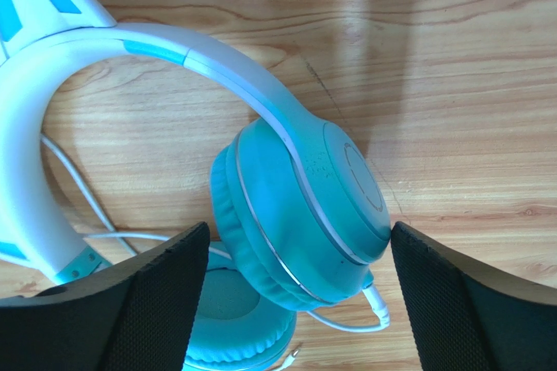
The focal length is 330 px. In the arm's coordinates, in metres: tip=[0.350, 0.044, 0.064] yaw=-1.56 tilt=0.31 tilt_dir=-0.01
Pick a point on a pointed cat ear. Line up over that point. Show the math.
Pointed cat ear: at (15, 29)
Spot straight below the gripper: (302, 222)
Error right in the picture ≈ -0.117 m
Error up in the picture ≈ 0.077 m
Picture right, in the arm's axes = (cos(yaw), sin(yaw)) = (cos(-1.56), sin(-1.56)) = (0.011, -1.000)
Picture up, in the arm's axes = (-sin(yaw), cos(yaw)) = (1.000, 0.011)
Move = error right × picture right + error up × picture up = -0.117 × (0.011, -1.000) + 0.077 × (1.000, 0.011) = (0.076, 0.118) m
Goal = tip + move = (0.350, 0.044) + (0.076, 0.118) = (0.426, 0.162) m
Distance to move = √(0.076² + 0.118²) = 0.140 m
Already lined up (within 0.02 m)? 0.140 ≥ 0.02, so no
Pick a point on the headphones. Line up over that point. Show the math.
Headphones: at (301, 218)
Spot straight below the gripper: (302, 222)
Error right in the picture ≈ 0.000 m
Error up in the picture ≈ 0.023 m
Picture right, in the arm's axes = (cos(yaw), sin(yaw)) = (cos(-1.56), sin(-1.56)) = (0.011, -1.000)
Picture up, in the arm's axes = (-sin(yaw), cos(yaw)) = (1.000, 0.011)
Move = error right × picture right + error up × picture up = 0.000 × (0.011, -1.000) + 0.023 × (1.000, 0.011) = (0.023, 0.000) m
Goal = tip + move = (0.350, 0.044) + (0.023, 0.000) = (0.373, 0.044) m
Distance to move = √(0.023² + 0.000²) = 0.023 m
Already lined up (within 0.02 m)? 0.023 ≥ 0.02, so no
